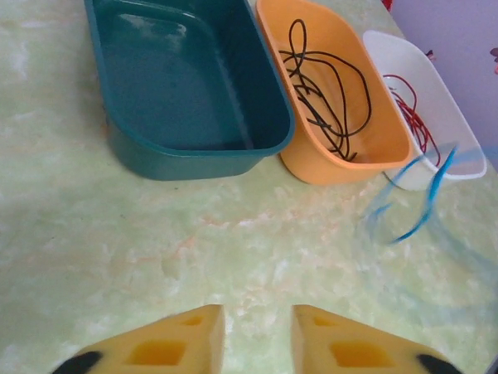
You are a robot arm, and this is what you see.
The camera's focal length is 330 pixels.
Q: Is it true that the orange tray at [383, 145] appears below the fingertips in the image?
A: No
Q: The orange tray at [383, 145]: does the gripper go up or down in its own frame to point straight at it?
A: Down
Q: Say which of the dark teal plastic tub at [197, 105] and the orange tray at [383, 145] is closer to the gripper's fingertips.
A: The dark teal plastic tub
